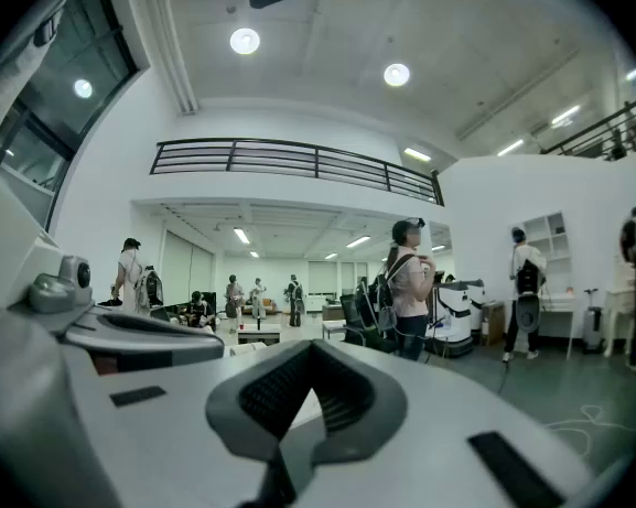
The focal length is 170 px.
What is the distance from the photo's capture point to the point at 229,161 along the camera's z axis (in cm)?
244.5

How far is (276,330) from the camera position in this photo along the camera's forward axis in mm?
2220

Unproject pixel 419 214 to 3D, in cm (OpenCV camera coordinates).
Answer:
(209.8, -82.6, 311.5)

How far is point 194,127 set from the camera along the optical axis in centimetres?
245.2

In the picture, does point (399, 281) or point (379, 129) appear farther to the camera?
point (379, 129)

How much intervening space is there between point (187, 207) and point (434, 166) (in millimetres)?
6905

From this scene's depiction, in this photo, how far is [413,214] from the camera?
307.4cm

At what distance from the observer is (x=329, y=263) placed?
6117mm

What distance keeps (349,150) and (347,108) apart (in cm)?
103.3

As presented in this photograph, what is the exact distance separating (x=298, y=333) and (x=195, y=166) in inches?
175.66

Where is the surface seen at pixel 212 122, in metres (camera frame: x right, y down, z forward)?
(-2.152, -2.710, 2.550)

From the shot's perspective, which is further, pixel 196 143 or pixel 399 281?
pixel 196 143

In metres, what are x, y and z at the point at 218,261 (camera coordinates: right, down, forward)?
(-3.652, 0.276, 5.584)

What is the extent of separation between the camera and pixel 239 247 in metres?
5.589

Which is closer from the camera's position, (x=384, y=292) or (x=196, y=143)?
(x=384, y=292)

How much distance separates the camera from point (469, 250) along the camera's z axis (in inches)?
109.06

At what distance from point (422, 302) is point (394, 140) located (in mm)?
4289

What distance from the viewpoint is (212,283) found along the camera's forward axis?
5452 mm

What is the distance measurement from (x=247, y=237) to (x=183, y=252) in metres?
1.970

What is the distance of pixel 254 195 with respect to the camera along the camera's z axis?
2331mm

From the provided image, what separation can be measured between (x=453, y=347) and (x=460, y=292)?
2.701ft

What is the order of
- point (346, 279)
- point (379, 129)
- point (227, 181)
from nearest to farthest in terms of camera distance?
point (227, 181)
point (379, 129)
point (346, 279)

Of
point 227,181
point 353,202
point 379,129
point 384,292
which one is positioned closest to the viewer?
point 384,292
